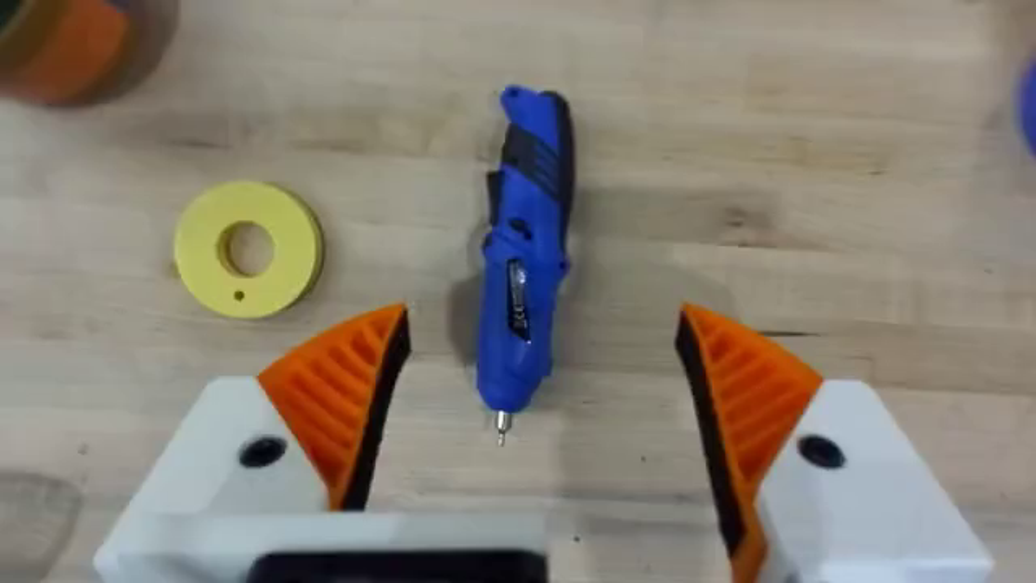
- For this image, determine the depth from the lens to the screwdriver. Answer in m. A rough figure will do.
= 0.36
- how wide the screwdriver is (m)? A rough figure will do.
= 0.05
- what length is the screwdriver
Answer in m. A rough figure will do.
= 0.20
